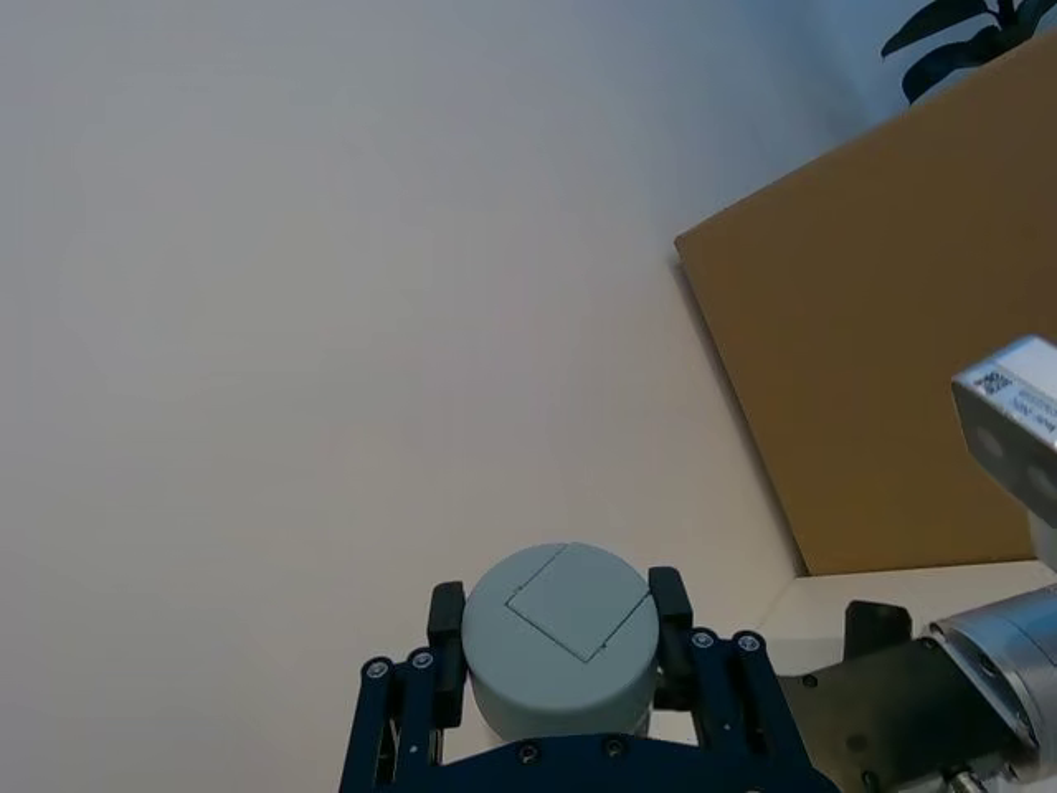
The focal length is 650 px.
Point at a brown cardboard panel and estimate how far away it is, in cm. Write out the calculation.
Location: (892, 365)
Opposite edges: (866, 134), (866, 570)
Apparent span = 570 - 134 = 436 px
Physical span ~ 54.4 cm
Depth = focal length * physical span / apparent span = 650 * 54.4 / 436 = 81.1 cm
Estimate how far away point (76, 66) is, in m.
0.459
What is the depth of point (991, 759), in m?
0.216
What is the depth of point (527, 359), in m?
0.695
